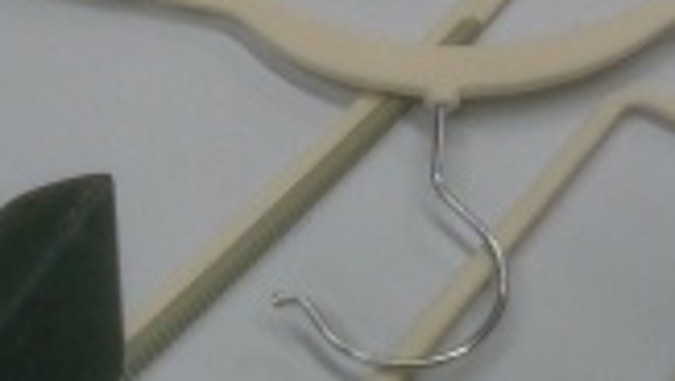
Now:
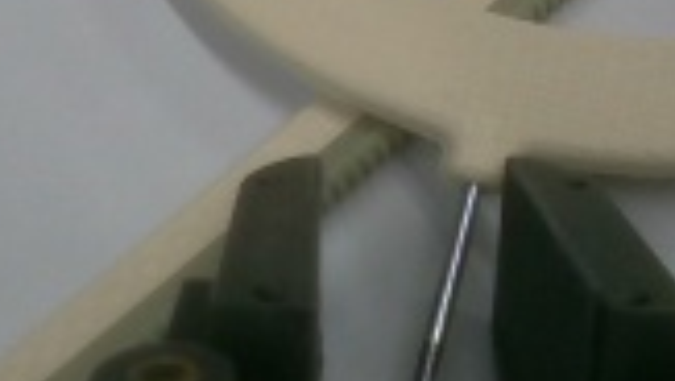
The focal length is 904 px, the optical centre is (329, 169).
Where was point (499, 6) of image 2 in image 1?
[440, 43]
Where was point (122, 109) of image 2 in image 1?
[270, 117]
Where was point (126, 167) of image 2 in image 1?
[277, 138]
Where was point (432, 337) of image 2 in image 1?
[435, 173]
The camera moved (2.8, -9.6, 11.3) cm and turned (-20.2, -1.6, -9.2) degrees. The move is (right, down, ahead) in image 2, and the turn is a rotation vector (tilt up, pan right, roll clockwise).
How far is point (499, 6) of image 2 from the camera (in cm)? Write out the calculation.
In image 1: (440, 43)
Lens distortion: small
Without the rotation = (440, 43) rotated by (20.2, 1.6, 9.2) degrees = (530, -289)
Parallax in y = -289 - 6 = -295 px
Pixels from centre = -289 - 169 = -458 px
Depth = (focal length * move down - pixels from centre * move ahead) / parallax = (904 * (-9.6) - (-458) * 11.3) / (-295) = (-8678.4 - (-5175.4)) / (-295) = -3503 / (-295) = 11.9 cm
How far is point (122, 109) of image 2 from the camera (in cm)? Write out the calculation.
In image 1: (270, 117)
Lens distortion: small
Without the rotation = (270, 117) rotated by (20.2, 1.6, 9.2) degrees = (329, -230)
Parallax in y = -230 - 109 = -339 px
Pixels from centre = -230 - 169 = -399 px
Depth = (focal length * move down - pixels from centre * move ahead) / parallax = (904 * (-9.6) - (-399) * 11.3) / (-339) = (-8678.4 - (-4508.7)) / (-339) = -4169.7 / (-339) = 12.3 cm
